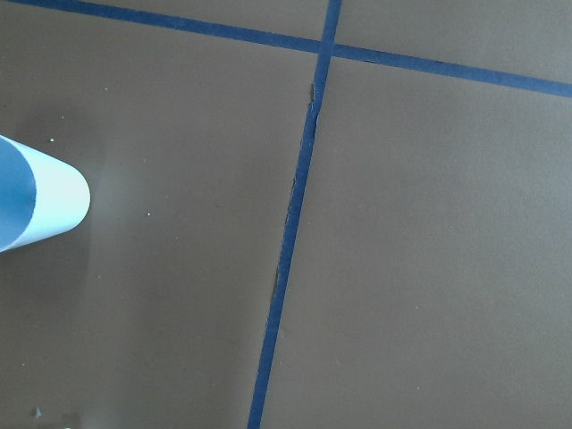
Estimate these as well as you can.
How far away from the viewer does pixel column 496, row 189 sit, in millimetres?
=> about 324 millimetres
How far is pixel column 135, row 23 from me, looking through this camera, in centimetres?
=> about 33.2 centimetres
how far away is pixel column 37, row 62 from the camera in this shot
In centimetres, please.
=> about 33.5 centimetres
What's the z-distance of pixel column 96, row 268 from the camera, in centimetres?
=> about 33.5 centimetres
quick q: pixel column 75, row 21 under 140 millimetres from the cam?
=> no
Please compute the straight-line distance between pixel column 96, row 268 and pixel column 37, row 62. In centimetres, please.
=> about 17.5 centimetres
